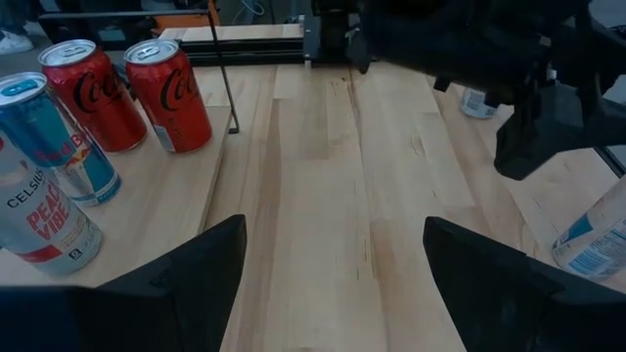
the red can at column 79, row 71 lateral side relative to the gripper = left
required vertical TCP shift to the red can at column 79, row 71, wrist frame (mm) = up 49
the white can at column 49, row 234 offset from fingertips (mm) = left 228, down 74, forward 128
